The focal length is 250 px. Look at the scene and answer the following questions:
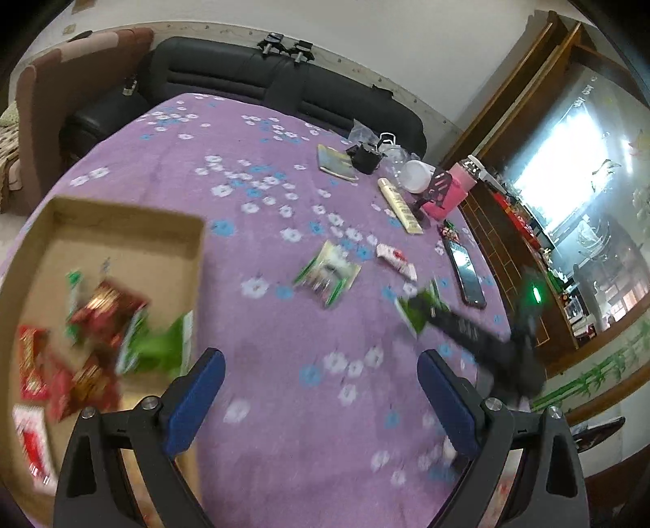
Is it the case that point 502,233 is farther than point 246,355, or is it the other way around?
point 502,233

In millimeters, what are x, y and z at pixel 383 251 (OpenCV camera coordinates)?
(90, -42, 351)

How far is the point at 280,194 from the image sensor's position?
34.1 cm

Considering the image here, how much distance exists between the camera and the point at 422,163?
1.697ft

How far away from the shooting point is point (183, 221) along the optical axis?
20.9 cm

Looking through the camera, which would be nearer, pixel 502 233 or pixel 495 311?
pixel 495 311

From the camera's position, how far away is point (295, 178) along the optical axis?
38.5 centimetres

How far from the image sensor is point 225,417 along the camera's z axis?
6.46 inches

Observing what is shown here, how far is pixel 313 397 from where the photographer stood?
20.6cm

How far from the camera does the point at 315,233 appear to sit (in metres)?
0.33

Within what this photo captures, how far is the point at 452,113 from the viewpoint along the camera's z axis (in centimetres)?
133.9

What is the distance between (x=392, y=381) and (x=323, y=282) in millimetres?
136

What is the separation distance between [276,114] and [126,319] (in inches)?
23.12

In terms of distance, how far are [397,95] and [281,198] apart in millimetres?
1562

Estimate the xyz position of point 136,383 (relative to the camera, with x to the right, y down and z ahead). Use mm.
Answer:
(-141, 78, 140)

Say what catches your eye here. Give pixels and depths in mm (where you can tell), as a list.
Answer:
- cardboard box (195, 260)
- dark sofa (244, 73): 932 mm

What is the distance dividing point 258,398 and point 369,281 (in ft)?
0.67

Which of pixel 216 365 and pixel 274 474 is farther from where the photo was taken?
pixel 274 474
